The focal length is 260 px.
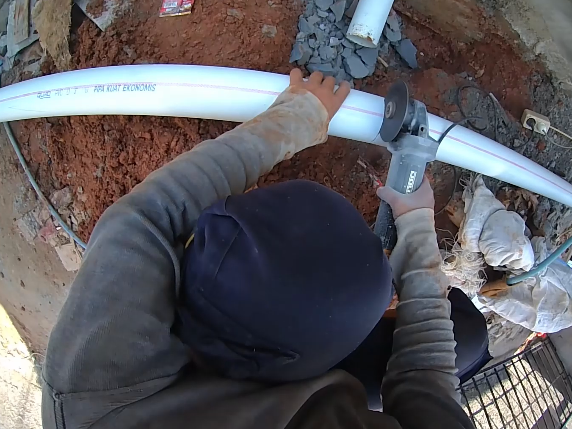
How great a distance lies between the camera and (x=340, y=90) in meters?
0.361

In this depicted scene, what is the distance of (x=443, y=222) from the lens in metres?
0.660

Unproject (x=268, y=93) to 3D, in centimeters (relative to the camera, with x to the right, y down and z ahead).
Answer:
(-3.0, -17.6, 35.4)

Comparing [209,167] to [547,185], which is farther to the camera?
[547,185]

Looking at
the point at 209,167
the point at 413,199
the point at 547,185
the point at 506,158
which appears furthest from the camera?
the point at 547,185

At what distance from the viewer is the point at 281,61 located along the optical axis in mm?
558

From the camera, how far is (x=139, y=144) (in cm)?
47.9

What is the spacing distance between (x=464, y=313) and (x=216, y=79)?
1.882 feet

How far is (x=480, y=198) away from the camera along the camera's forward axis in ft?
1.660

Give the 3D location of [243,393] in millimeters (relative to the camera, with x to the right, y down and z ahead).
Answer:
(-38, 141, 169)

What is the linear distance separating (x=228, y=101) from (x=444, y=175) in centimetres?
58.6

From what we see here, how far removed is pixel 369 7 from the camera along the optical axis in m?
0.482

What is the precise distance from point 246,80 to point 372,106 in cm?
21.0

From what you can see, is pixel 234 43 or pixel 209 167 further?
pixel 234 43

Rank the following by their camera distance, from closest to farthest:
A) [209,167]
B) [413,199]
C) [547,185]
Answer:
1. [209,167]
2. [413,199]
3. [547,185]

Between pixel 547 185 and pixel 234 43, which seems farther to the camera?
pixel 547 185

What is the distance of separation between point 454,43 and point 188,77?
2.892ft

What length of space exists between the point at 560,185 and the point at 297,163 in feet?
3.237

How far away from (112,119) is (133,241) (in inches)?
19.77

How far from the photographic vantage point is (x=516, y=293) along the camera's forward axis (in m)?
0.596

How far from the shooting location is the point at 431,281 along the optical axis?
12.67 inches

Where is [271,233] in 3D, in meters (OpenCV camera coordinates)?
(-0.009, 0.012, 0.166)

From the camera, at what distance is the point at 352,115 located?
0.389 metres
